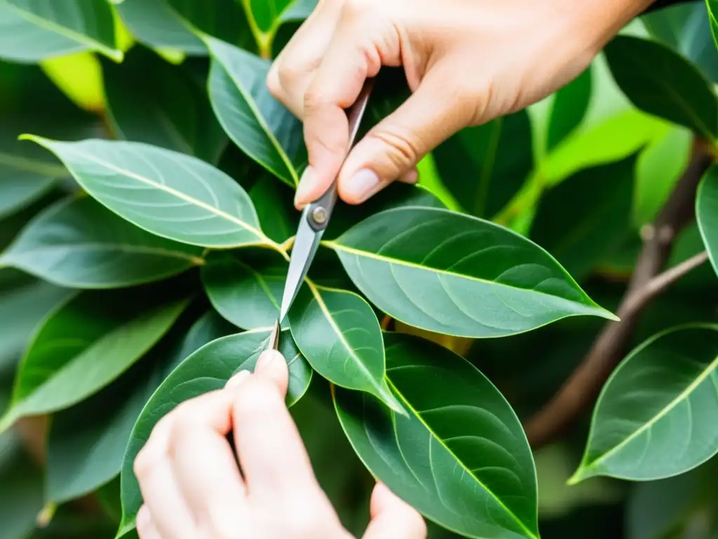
Measured in 3D, the distance from the scissor handle at pixel (x=329, y=196) to the point at (x=446, y=368) is 0.088 m.
From the lens, the scissor handle is about 0.380 m away.
Along the camera's viewing axis, the point at (x=642, y=389) is 0.384 m out.
The camera sees the pruning scissors at a depth of 0.372 m.
The point at (x=493, y=159) is at a depth of 0.480 m.
The segment joining the metal blade at pixel (x=299, y=261) and the green leaf at pixel (x=458, y=274) has a length of 0.066 m.
Between the pruning scissors at pixel (x=316, y=222) and the point at (x=421, y=379), the distance is 0.079 m.
